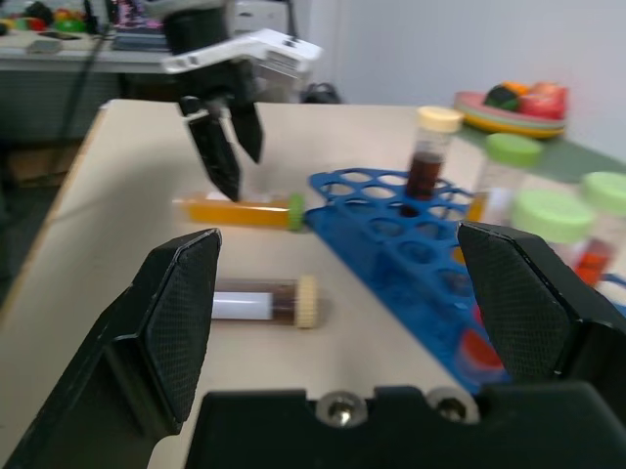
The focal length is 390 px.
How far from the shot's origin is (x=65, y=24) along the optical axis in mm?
1417

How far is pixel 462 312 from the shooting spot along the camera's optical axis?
0.702ft

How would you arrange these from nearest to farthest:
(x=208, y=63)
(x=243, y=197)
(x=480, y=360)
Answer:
(x=480, y=360) < (x=208, y=63) < (x=243, y=197)

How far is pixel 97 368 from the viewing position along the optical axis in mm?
57

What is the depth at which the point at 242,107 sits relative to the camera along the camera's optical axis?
31.7 centimetres

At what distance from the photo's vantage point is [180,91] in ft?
0.941

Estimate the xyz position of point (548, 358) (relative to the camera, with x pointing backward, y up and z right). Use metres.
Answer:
(-0.067, -0.022, 0.042)

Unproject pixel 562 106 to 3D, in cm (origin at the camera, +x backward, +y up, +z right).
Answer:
(-66.1, 22.1, 44.1)

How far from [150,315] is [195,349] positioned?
20 mm

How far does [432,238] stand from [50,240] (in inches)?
11.86

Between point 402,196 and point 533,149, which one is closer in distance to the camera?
point 533,149

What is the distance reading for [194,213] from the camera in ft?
1.112

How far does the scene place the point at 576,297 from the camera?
6.4 cm

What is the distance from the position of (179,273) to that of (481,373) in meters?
0.194

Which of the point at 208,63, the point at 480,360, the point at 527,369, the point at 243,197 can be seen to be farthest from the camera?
the point at 243,197

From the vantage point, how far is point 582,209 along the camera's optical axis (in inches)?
6.72

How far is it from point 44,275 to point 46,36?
1411 mm

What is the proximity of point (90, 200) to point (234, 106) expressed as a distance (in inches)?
6.88

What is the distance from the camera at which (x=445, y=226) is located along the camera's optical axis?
291 mm

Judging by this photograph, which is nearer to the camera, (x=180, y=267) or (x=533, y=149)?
(x=180, y=267)

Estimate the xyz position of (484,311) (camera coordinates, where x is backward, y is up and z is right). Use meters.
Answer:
(-0.091, -0.018, 0.042)

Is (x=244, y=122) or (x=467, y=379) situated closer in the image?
(x=467, y=379)

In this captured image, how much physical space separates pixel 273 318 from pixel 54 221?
23.1 centimetres
